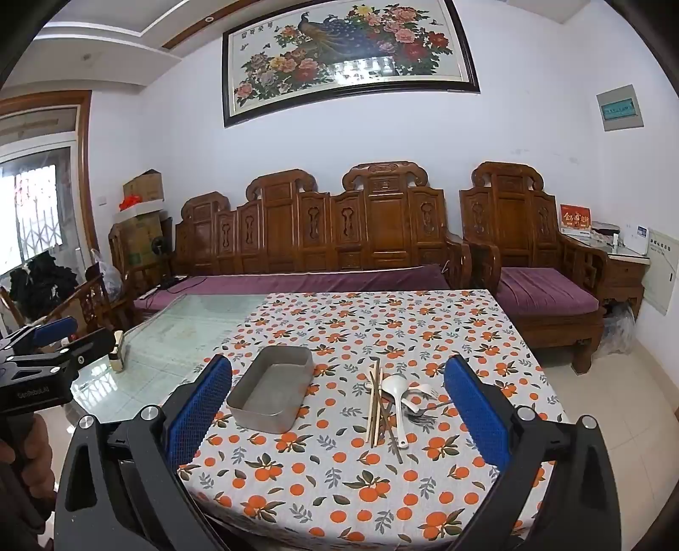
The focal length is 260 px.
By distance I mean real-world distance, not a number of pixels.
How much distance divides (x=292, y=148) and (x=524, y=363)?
1.727 meters

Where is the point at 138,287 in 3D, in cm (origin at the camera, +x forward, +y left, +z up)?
(160.7, 155.4, -1.1)

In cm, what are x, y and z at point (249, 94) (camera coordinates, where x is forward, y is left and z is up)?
(146.1, 65.1, 140.9)

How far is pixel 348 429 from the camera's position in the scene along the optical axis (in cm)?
40.4

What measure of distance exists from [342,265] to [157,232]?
1634 millimetres

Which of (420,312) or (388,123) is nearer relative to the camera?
(420,312)

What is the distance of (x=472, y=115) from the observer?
47.97 inches

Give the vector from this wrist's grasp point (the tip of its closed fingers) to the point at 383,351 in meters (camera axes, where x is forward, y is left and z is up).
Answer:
(0.484, -0.109, -0.122)

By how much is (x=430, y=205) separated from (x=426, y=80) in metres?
0.850

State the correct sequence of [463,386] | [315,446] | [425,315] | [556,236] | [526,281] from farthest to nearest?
[556,236], [526,281], [425,315], [315,446], [463,386]

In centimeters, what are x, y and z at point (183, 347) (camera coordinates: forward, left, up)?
(70.9, 49.1, -19.4)

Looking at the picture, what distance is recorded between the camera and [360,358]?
596mm

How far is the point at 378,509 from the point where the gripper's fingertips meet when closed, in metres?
0.298

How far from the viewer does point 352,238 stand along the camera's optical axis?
158.3cm

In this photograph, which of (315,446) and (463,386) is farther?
(315,446)

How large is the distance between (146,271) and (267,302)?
1.421 metres

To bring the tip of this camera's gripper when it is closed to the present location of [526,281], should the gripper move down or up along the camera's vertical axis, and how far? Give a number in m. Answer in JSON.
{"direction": "up", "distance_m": 0.061}

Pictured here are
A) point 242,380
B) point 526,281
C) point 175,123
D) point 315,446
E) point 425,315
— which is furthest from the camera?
point 175,123

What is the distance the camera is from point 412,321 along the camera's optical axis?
0.724m

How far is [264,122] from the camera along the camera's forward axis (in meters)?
1.539

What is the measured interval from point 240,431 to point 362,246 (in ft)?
4.310

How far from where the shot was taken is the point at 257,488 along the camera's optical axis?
11.55 inches

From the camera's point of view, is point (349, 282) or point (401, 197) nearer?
point (349, 282)

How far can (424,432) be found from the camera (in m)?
0.373

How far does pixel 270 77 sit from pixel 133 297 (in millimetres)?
1927

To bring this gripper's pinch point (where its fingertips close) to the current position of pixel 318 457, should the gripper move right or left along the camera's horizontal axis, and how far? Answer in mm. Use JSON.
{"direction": "left", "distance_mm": 33}

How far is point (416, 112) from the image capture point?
1312 mm
